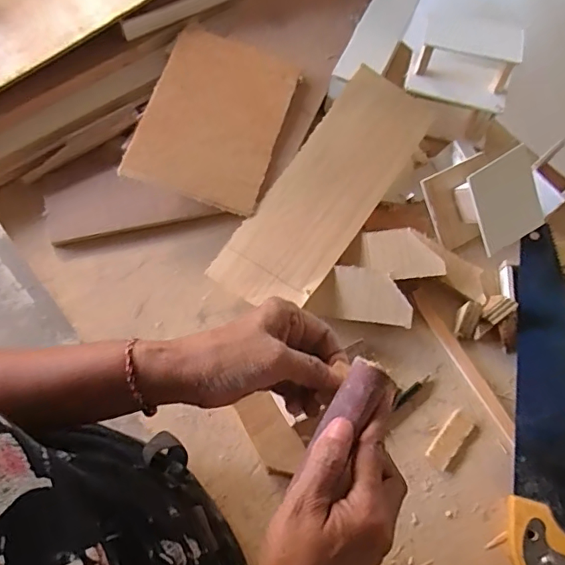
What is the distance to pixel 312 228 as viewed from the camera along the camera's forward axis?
1.682 ft

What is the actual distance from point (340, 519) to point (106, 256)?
0.35 meters

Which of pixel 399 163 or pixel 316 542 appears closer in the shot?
pixel 316 542

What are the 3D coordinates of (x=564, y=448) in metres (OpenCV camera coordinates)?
(0.252, 0.148, 0.457)

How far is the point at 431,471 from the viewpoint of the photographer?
1.509 feet

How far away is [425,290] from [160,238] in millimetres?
275

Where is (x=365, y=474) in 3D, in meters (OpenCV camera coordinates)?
(0.047, 0.109, 0.290)

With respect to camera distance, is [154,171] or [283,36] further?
[283,36]

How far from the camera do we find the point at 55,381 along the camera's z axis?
0.30 m

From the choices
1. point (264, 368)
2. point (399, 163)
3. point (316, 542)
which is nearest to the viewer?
point (316, 542)

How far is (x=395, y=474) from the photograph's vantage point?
32.8 centimetres

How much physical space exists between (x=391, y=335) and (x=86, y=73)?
0.42 meters

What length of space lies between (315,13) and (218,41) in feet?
0.44

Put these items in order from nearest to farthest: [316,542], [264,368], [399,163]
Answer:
[316,542] < [264,368] < [399,163]

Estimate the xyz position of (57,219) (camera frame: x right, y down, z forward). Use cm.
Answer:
(-22.6, -6.3, 51.4)

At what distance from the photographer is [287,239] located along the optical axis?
1.671 feet

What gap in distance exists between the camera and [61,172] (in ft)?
1.78

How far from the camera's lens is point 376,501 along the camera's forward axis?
0.28 m

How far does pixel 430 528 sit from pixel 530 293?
251 millimetres

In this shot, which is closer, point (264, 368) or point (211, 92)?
point (264, 368)

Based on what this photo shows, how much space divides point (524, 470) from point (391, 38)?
46.6 cm

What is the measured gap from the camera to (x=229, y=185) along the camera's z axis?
0.52m

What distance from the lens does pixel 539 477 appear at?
45.1 centimetres
